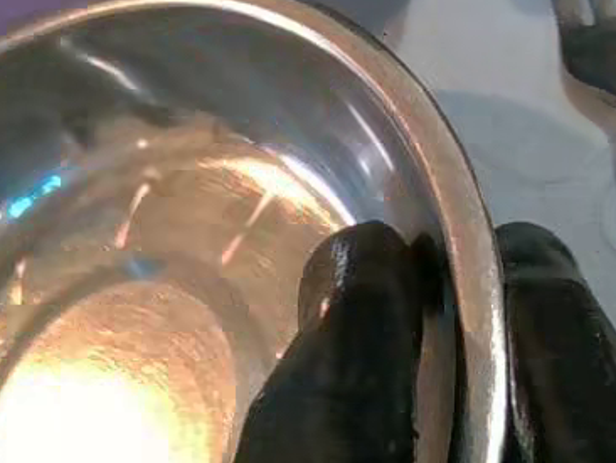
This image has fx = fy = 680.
Which would the camera see as farther away: the point at (x=147, y=364) or the point at (x=483, y=273)? point at (x=147, y=364)
Which would the camera see as farther away: the point at (x=281, y=132) or the point at (x=280, y=36)? point at (x=281, y=132)
Which would the camera see as farther away: the point at (x=145, y=268) or the point at (x=391, y=292)? point at (x=145, y=268)
If you stretched a string from the point at (x=483, y=273) straight to the point at (x=216, y=164), how long would it be, in m? Digits only. 0.080
I'd like the distance from the camera to the point at (x=216, y=164). Give it in m. Digits only. 0.143
How far would I have to move to get from the point at (x=280, y=36) to the point at (x=391, y=292) in a straight line, in m? Digits only. 0.053
